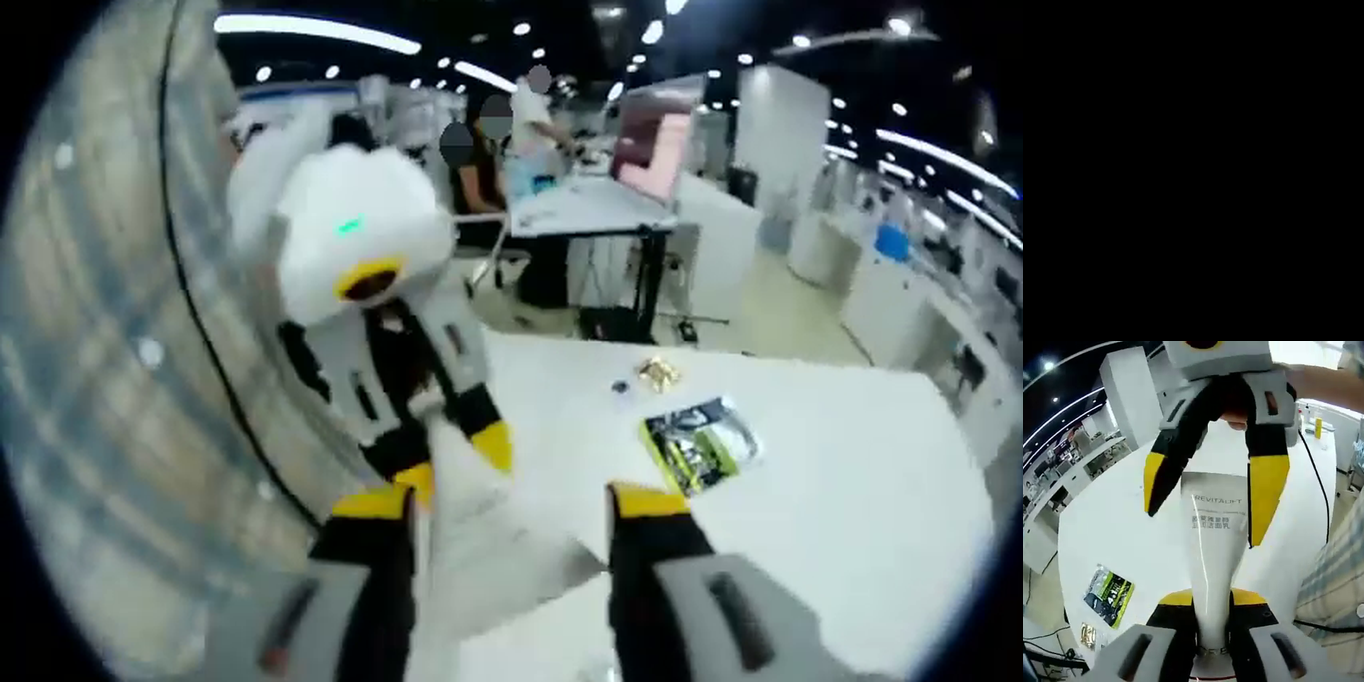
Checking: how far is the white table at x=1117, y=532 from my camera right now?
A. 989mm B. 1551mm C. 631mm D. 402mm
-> D.
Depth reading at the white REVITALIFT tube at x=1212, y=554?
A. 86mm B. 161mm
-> A.
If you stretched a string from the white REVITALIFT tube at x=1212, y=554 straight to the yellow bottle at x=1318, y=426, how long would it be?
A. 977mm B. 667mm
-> A.
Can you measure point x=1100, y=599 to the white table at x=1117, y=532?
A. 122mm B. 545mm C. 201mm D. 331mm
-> C.
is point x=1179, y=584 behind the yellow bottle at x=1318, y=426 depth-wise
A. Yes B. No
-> B.
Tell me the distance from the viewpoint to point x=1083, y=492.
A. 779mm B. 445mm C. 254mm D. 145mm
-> A.
